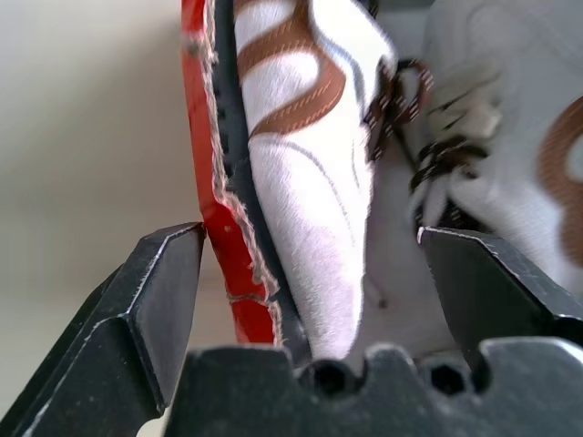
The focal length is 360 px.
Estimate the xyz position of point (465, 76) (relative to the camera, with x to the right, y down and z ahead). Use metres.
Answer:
(0.073, -0.058, 0.144)

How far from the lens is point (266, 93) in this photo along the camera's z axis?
103 millimetres

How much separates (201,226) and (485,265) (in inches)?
2.67

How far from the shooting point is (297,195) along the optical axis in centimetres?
9.3

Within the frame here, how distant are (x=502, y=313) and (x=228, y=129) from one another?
0.253 feet

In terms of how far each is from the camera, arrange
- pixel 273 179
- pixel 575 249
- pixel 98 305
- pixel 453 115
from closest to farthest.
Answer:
pixel 98 305 → pixel 273 179 → pixel 575 249 → pixel 453 115

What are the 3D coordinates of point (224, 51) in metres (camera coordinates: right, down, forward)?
(-0.018, -0.048, 0.103)

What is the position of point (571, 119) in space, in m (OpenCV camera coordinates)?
(0.098, -0.034, 0.122)

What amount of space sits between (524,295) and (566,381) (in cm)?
1.8

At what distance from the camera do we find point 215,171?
0.094 metres

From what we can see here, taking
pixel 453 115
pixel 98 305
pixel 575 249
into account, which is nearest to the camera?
pixel 98 305

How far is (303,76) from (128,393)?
0.090 m

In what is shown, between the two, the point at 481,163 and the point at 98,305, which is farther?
the point at 481,163

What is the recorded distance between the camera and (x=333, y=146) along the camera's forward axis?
0.340 feet

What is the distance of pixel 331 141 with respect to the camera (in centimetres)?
10.3

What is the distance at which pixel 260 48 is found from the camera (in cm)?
10.6

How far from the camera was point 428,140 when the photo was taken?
0.152 metres

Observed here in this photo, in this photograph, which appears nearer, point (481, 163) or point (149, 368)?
point (149, 368)

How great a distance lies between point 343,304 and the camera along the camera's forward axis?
9.6cm

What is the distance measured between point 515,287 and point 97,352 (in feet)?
0.240

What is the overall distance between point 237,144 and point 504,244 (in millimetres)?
69

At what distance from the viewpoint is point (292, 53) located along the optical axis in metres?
0.106

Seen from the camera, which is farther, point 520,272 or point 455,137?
point 455,137
